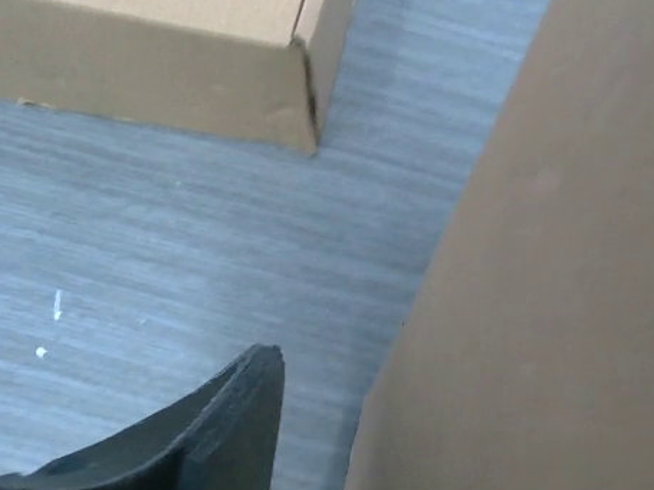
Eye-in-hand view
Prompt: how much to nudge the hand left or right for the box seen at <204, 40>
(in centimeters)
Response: left 5.3 centimeters

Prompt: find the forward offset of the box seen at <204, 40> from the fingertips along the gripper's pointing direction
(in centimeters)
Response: 9.0 centimeters

